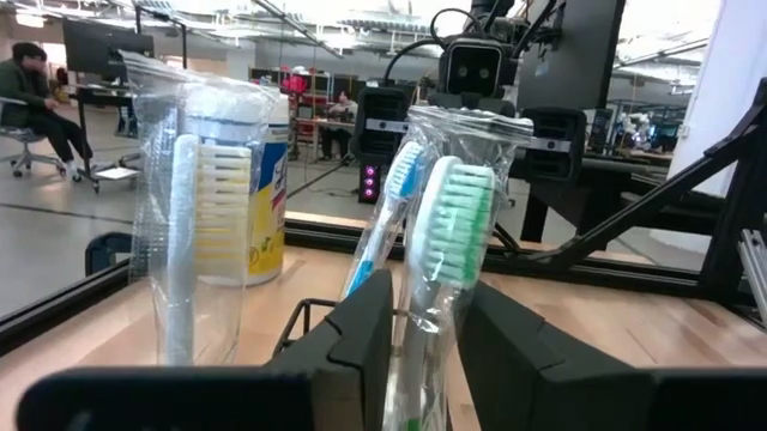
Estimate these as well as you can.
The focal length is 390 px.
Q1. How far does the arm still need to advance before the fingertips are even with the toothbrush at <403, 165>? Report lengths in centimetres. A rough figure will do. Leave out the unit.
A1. 9

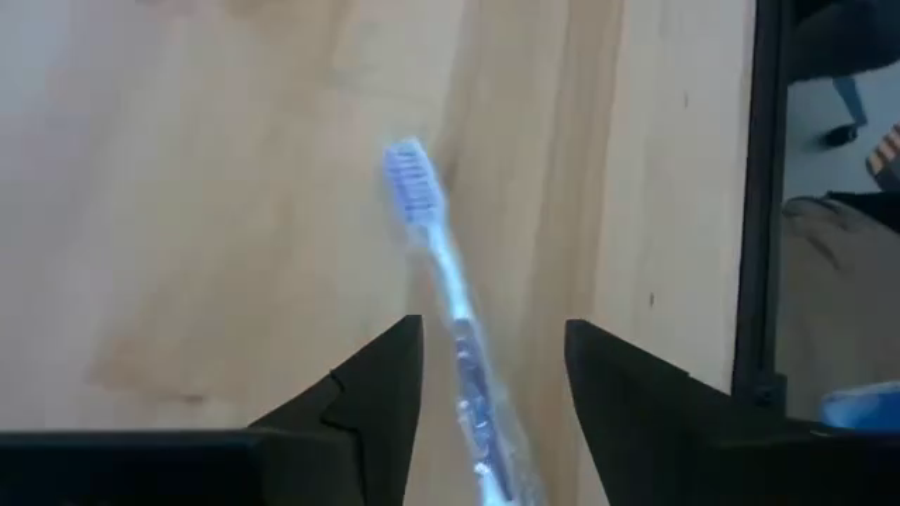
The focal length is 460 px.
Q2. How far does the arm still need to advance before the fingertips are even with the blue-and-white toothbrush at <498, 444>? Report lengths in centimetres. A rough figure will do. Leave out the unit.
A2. 3

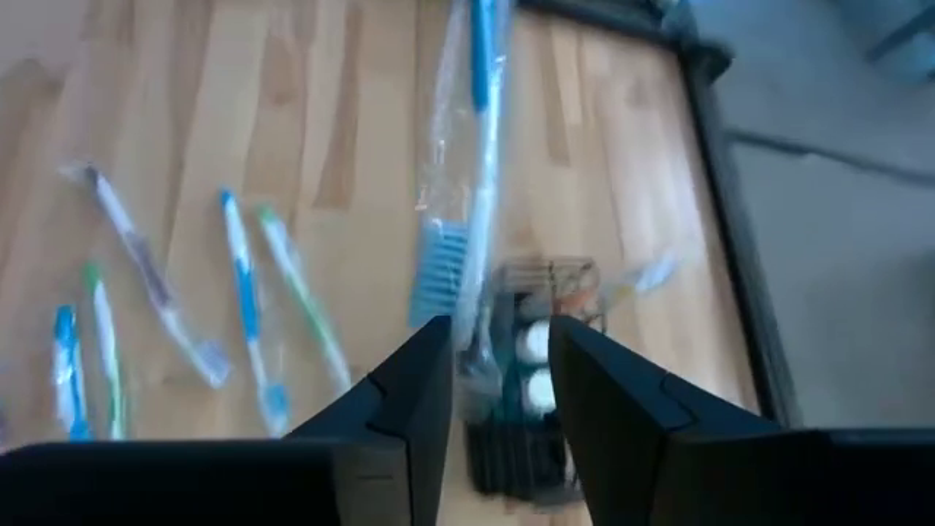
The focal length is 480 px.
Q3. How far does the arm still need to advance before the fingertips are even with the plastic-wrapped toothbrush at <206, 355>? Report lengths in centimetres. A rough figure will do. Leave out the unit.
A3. 18

